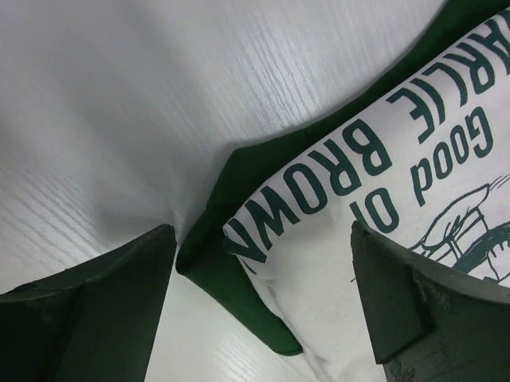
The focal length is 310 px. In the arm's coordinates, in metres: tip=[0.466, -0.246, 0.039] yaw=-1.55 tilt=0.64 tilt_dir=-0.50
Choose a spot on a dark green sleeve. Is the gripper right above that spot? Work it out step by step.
Dark green sleeve: at (204, 263)
Going straight down, the gripper lands at: (261, 231)
Offset right in the picture ≈ -0.026 m
Offset up in the picture ≈ -0.017 m
Picture right, in the arm's axes = (cos(yaw), sin(yaw)) = (cos(-1.55), sin(-1.55)) = (0.021, -1.000)
Picture up, in the arm's axes = (-sin(yaw), cos(yaw)) = (1.000, 0.021)
Move = offset right × picture right + offset up × picture up = -0.026 × (0.021, -1.000) + (-0.017) × (1.000, 0.021) = (-0.018, 0.026) m
Goal = tip + move = (0.466, -0.246) + (-0.018, 0.026) = (0.448, -0.220) m
Length of the move = √((-0.018)² + 0.026²) = 0.032 m
Lined up (within 0.02 m)? 0.032 ≥ 0.02, so no
